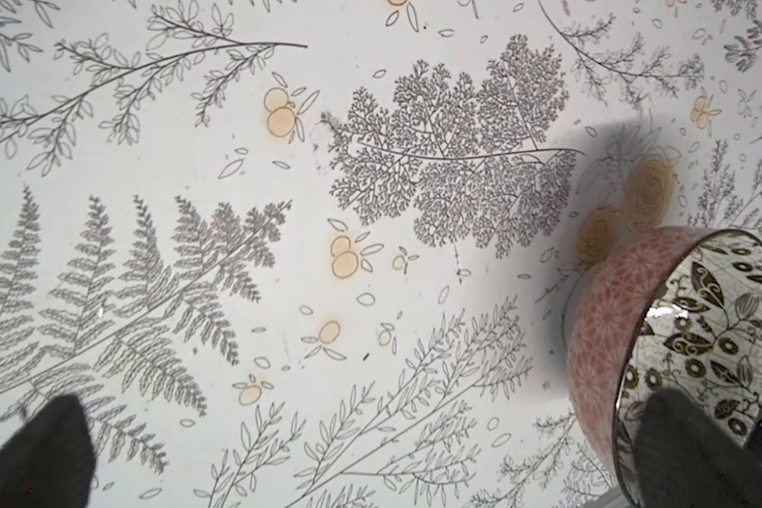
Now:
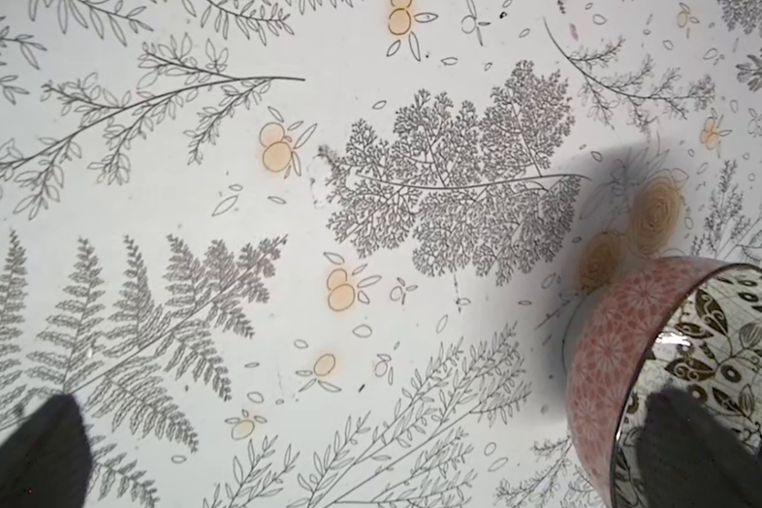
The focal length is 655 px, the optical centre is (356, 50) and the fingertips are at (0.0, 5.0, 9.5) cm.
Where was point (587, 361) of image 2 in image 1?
[587, 328]
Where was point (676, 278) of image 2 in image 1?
[671, 244]
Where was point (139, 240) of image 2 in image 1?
[148, 201]
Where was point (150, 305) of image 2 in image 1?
[159, 266]
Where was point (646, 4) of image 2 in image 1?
out of view
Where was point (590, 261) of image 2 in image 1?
[588, 236]
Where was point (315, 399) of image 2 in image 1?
[320, 367]
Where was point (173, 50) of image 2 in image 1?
[180, 14]
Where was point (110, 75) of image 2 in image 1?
[120, 35]
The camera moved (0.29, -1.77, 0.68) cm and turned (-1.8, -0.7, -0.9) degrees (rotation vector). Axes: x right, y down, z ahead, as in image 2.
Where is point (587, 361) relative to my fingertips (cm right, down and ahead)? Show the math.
Match in image 1: (587, 328)
Lens distortion: small
Without the rotation = (587, 328) rotated by (1.8, 0.7, 0.9) degrees = (589, 309)
Disparity in y = 309 − 361 = -52 px
Pixels from centre = 309 − 50 = 259 px
Depth = (focal length × move down − pixels from centre × move ahead) / disparity = (655 × (-1.77) − 259 × 0.68) / (-52) = (-1159.35 − 176.12) / (-52) = -1335.47 / (-52) = 25.7 cm
Right of the camera ≈ 9.1 cm
Down from the camera ≈ 11.5 cm
Offset = (right, down, depth) − fingertips = (9.1, 11.5, 25.7) − (0.0, 5.0, 9.5) = (9.1, 6.5, 16.2) cm
Would closing now pinch that exact spot? no
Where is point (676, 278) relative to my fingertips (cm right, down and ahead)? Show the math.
Match in image 1: (671, 244)
Lens distortion: small
Without the rotation = (671, 244) rotated by (1.8, 0.7, 0.9) degrees = (675, 228)
Disparity in y = 228 − 278 = -50 px
Pixels from centre = 228 − 50 = 178 px
Depth = (focal length × move down − pixels from centre × move ahead) / disparity = (655 × (-1.77) − 178 × 0.68) / (-50) = (-1159.35 − 121.04) / (-50) = -1280.39 / (-50) = 25.6 cm
Right of the camera ≈ 12.5 cm
Down from the camera ≈ 8.3 cm
Offset = (right, down, depth) − fingertips = (12.5, 8.3, 25.6) − (0.0, 5.0, 9.5) = (12.5, 3.3, 16.1) cm
Would closing now pinch that exact spot? no
